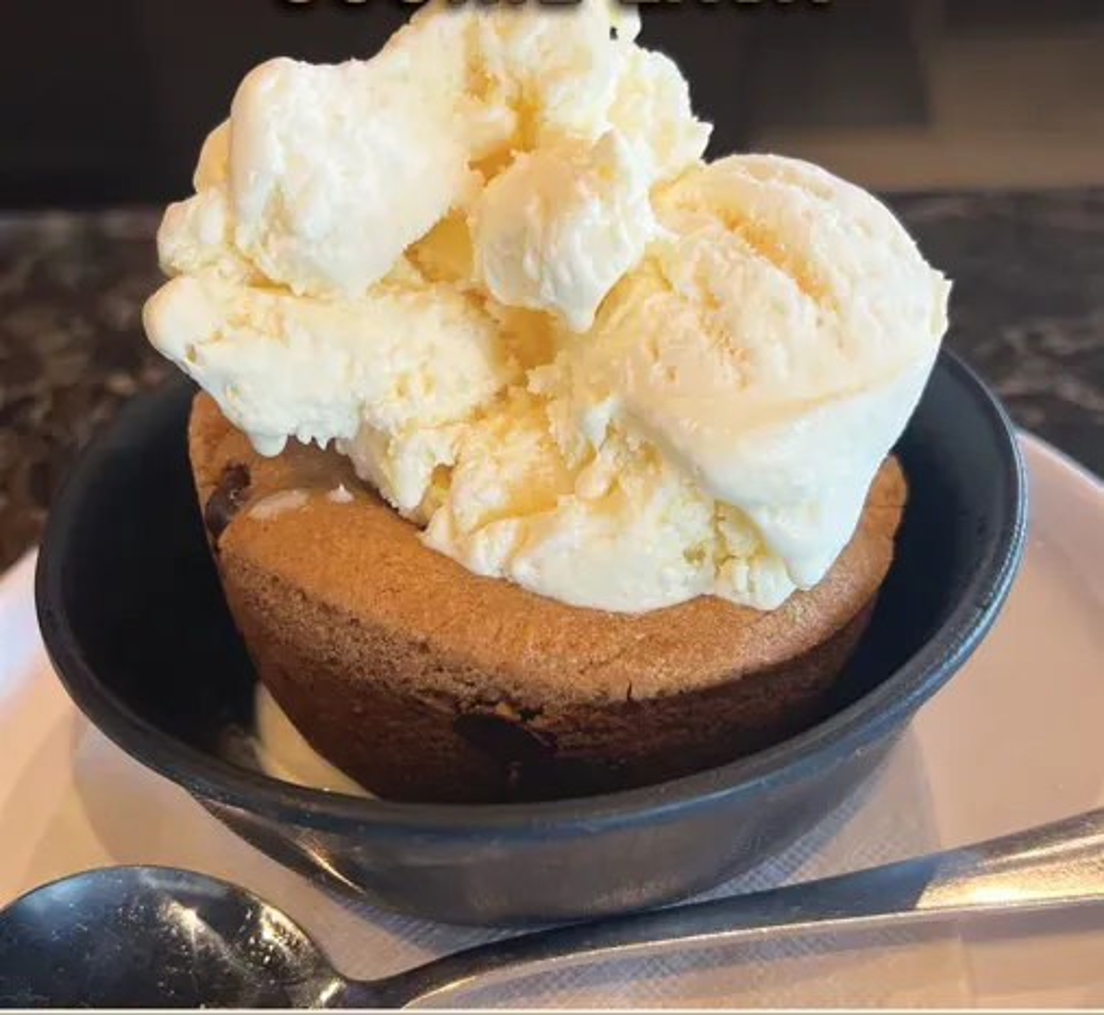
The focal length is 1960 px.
What's the distance from my viewpoint to the chocolate chip at (504, 739)? (Unit: cm) Roughly is fine. Say it as you would aloud. -> twenty-nine centimetres
